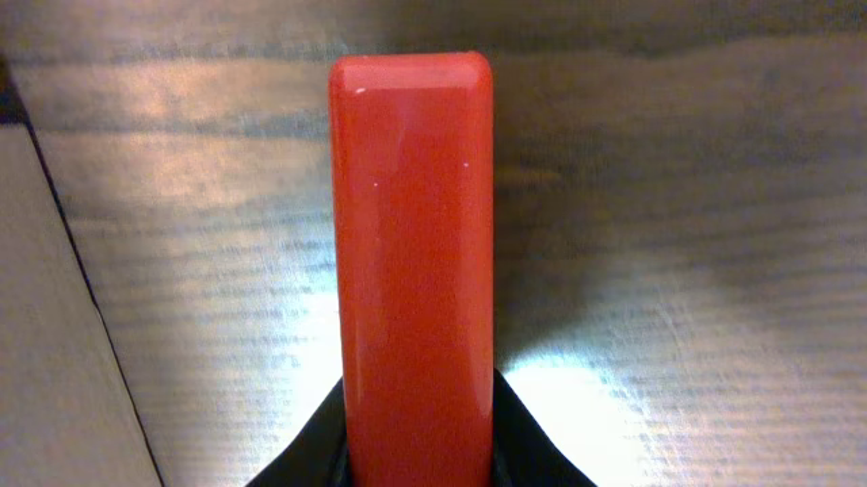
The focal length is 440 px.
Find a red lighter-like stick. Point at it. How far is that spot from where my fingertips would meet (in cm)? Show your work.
Where the fingertips would meet: at (428, 402), depth ≈ 9.5 cm
Red lighter-like stick: at (411, 100), depth ≈ 5.9 cm
Forward = object depth − fingertip depth = 5.9 − 9.5 = -3.6 cm
Right of the fingertips ≈ -0.2 cm
Down from the fingertips ≈ -5.4 cm
Total distance = √(forward² + right² + down²) = √((-3.6)² + (-0.2)² + (-5.4)²) = 6.5 cm
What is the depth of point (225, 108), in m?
0.09
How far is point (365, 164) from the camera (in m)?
0.06
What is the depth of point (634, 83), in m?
0.08
